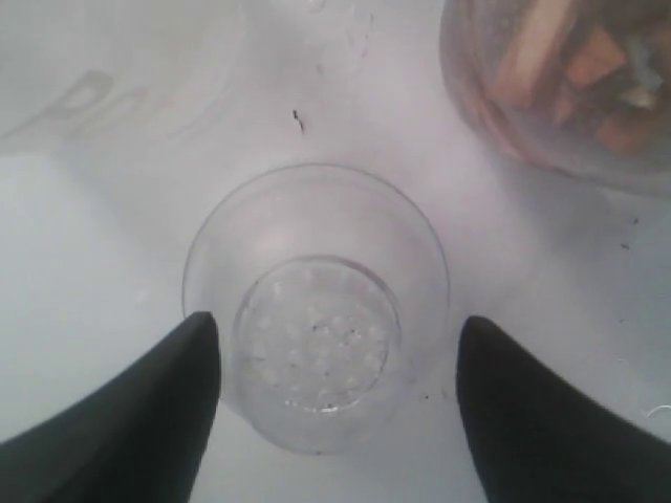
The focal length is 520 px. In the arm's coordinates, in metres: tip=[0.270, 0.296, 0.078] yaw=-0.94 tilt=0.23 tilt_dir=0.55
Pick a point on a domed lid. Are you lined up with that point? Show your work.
Domed lid: pixel (315, 310)
Going straight down, the gripper lands at: (332, 298)
Offset right in the image ~ -0.007 m
Offset up in the image ~ -0.004 m
Image right, in the arm's axes = (cos(yaw), sin(yaw)) = (cos(-0.94), sin(-0.94)) = (0.590, -0.808)
Image up, in the arm's axes = (-sin(yaw), cos(yaw)) = (0.808, 0.590)
Move = offset right * image right + offset up * image up = -0.007 * (0.590, -0.808) + (-0.004) * (0.808, 0.590) = (-0.007, 0.003) m
Goal = tip + move = (0.270, 0.296) + (-0.007, 0.003) = (0.263, 0.299) m
Length of the move = sqrt((-0.007)**2 + 0.003**2) = 0.008 m
Lined up (within 0.02 m)? 0.008 < 0.02, so yes
